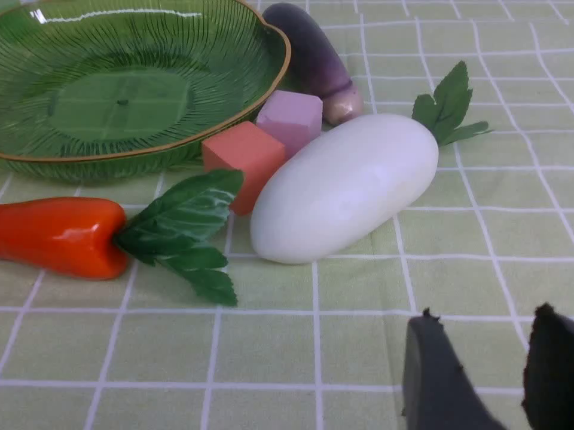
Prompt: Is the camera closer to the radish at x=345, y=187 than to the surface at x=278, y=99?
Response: Yes

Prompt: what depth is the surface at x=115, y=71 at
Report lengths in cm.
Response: 44.4 centimetres from the camera.

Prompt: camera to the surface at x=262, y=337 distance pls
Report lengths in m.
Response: 0.257 metres from the camera.

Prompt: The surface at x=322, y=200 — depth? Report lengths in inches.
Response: That's 10.5 inches.

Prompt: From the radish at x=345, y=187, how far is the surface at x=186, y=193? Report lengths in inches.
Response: Just about 3.1 inches.

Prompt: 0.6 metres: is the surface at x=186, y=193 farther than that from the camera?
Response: No

